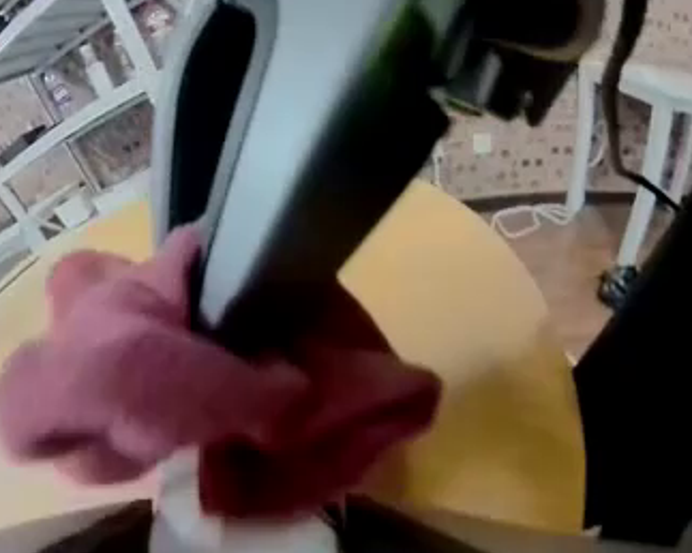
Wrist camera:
[request] In this picture, how far from the camera is the crumpled red cloth at pixel (185, 389)? Roughly is fine. Say it as you would aloud.
[reply] six centimetres
[request] Quick one: depth of the spot at pixel (37, 138)? Roughly is fine. Say it as you would aloud.
[reply] eighty-nine centimetres
[request] Tell which is farther away: the spot at pixel (20, 232) or the spot at pixel (500, 401).
[reply] the spot at pixel (20, 232)
[request] Q: distance between the crumpled red cloth at pixel (185, 389) and the spot at pixel (18, 322)? Roughly is fine. Say it as you would aloud.
[reply] thirty-six centimetres
